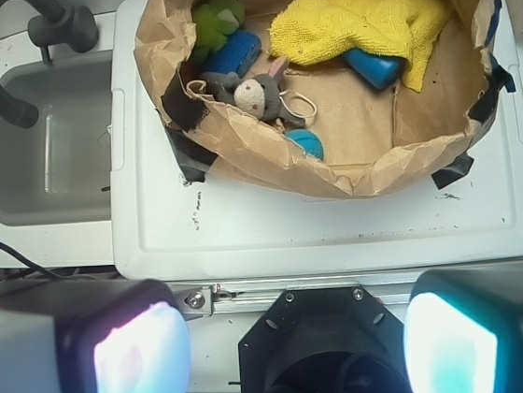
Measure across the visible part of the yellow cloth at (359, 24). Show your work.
Actual span ≈ 14.0 cm
Endpoints: (287, 6), (435, 43)
Apparent span = √((435 - 287)² + (43 - 6)²) = 153 px
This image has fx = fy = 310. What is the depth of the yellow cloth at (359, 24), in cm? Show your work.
Distance from the camera = focal length · actual span / apparent span = 310 · 14.0 / 153 = 28.4 cm
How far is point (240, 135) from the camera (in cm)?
16.9
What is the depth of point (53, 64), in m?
0.334
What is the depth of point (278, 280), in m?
0.283
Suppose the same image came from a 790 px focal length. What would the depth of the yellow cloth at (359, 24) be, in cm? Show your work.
Distance from the camera = focal length · actual span / apparent span = 790 · 14.0 / 153 = 72.3 cm
